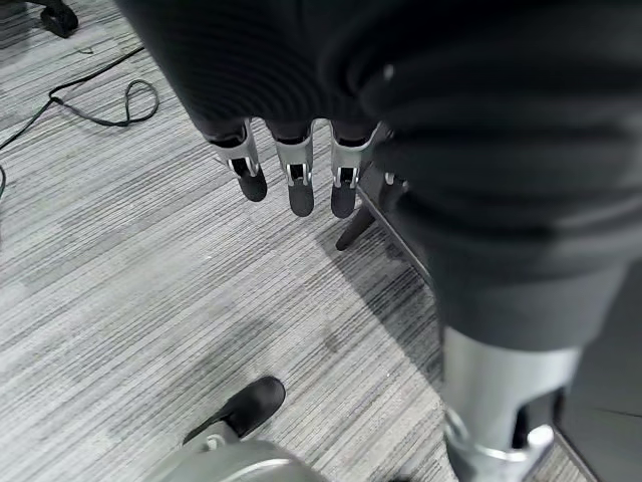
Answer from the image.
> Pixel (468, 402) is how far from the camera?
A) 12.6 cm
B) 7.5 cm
B) 7.5 cm
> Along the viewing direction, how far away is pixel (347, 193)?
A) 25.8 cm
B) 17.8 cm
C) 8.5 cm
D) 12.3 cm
B) 17.8 cm
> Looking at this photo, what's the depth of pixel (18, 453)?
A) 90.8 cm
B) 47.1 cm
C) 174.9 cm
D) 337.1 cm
B) 47.1 cm
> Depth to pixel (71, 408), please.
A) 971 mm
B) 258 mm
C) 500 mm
C) 500 mm
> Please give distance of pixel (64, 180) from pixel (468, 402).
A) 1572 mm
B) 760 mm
B) 760 mm
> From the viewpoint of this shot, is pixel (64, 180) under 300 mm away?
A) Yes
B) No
B) No
